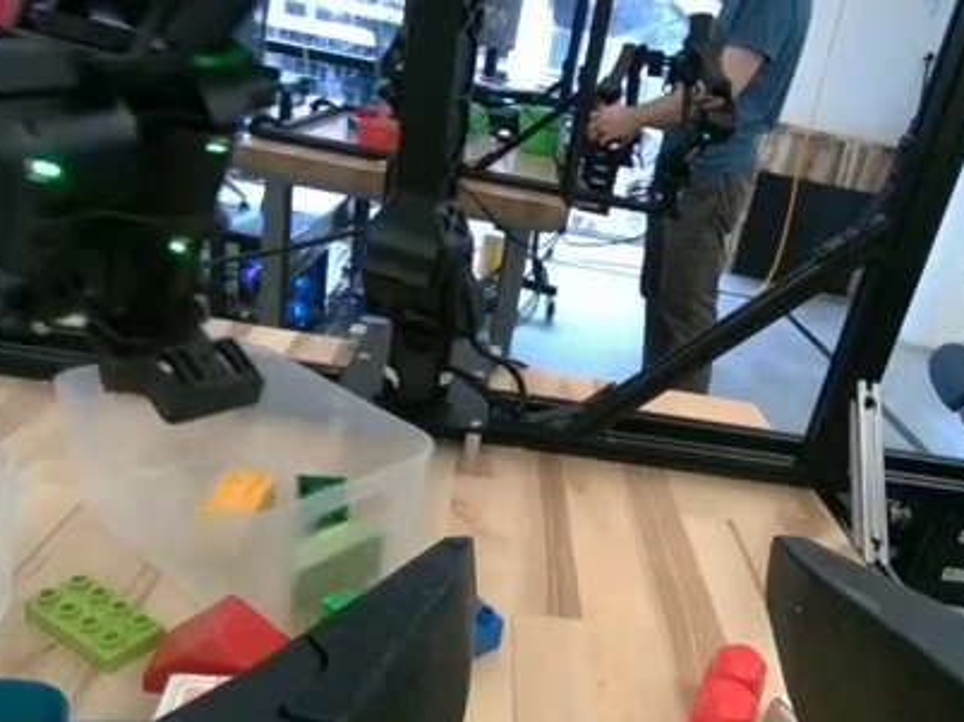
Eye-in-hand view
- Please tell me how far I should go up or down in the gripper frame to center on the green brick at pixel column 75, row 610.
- 15.6 centimeters down.
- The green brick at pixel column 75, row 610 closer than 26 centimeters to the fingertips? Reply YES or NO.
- NO.
